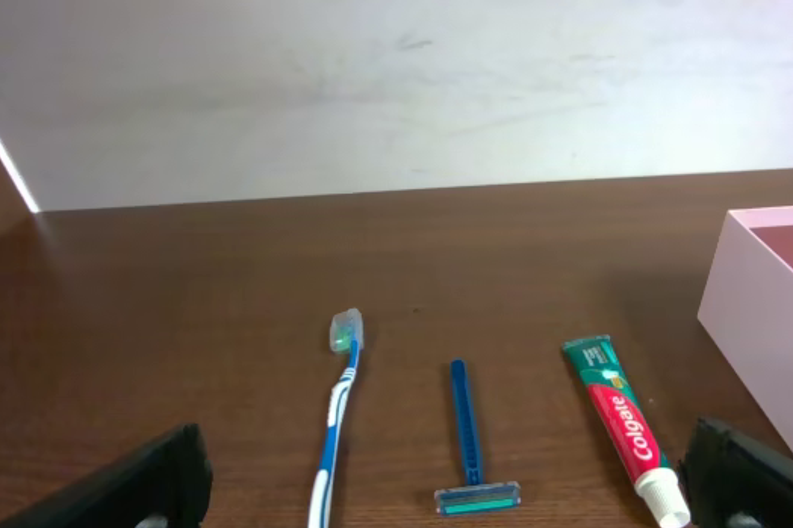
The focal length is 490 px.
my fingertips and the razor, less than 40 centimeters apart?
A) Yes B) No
A) Yes

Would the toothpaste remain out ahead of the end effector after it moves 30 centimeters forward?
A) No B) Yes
A) No

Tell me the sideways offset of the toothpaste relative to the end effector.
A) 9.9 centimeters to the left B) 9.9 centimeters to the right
B) 9.9 centimeters to the right

